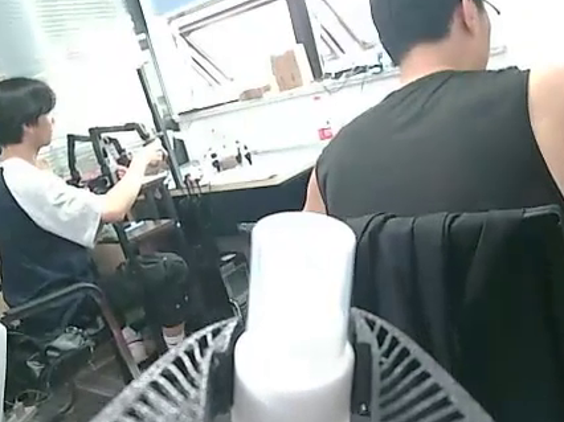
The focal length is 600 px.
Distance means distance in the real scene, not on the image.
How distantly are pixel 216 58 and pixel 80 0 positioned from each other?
2.492 feet

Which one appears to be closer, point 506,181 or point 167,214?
point 506,181

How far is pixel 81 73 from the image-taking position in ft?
10.095

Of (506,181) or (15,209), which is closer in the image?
(506,181)

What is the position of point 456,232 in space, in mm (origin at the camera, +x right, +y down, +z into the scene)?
(189, 23, 640)

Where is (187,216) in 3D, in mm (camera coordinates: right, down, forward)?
(-336, 19, 2169)

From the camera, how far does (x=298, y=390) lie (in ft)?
0.382

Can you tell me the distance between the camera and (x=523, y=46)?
1.822m

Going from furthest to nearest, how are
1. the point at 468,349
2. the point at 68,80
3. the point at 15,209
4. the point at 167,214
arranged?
the point at 68,80 > the point at 167,214 > the point at 15,209 > the point at 468,349

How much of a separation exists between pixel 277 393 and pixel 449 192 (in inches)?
24.79

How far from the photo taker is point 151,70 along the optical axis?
10.344ft

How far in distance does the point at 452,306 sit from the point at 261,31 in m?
2.276

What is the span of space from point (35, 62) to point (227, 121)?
38.70 inches

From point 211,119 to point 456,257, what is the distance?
2.271 meters

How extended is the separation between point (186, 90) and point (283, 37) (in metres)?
0.682

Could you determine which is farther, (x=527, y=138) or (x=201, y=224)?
(x=201, y=224)

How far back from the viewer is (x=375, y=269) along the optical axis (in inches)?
26.65

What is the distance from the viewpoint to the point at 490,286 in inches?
25.28

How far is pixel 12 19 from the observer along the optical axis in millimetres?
2889

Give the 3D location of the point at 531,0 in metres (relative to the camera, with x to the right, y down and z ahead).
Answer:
(0.744, -0.629, 1.769)

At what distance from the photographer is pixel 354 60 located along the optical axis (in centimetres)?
242.1

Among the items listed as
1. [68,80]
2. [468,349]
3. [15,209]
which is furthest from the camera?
[68,80]

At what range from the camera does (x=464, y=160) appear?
0.709m
